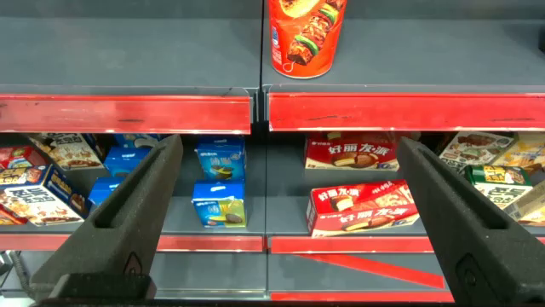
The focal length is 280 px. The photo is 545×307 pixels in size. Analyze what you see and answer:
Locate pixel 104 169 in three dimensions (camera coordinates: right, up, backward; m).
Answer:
(-0.398, -0.039, -0.658)

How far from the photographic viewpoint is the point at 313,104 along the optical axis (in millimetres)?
277

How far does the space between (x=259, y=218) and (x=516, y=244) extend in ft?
1.80

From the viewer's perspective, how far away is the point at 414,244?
1.920ft

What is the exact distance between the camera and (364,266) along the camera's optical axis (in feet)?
2.81

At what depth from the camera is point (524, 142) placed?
56.4 centimetres

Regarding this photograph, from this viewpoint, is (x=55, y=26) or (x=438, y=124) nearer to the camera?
(x=438, y=124)

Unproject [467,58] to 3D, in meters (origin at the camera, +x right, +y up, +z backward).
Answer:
(0.217, 0.104, -0.300)

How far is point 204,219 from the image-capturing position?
0.55 meters

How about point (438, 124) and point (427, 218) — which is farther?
point (438, 124)

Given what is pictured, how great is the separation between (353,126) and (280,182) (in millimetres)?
384

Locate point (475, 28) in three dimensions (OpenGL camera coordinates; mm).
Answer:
(252, 152, -335)

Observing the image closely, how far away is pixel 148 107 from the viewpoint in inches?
11.10

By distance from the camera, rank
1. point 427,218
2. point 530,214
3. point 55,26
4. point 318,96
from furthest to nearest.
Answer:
1. point 530,214
2. point 55,26
3. point 318,96
4. point 427,218

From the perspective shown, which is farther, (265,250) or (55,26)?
(265,250)

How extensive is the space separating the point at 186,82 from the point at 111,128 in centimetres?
9.2

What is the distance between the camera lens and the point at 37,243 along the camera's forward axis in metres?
0.59

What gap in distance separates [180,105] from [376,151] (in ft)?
1.56

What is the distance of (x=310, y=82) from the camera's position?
27.9 centimetres

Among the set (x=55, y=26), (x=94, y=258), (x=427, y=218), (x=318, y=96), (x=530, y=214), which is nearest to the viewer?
(x=94, y=258)

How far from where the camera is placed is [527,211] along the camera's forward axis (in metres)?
0.54

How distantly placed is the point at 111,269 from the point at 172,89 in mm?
257

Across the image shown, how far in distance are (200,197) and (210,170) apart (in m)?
0.11
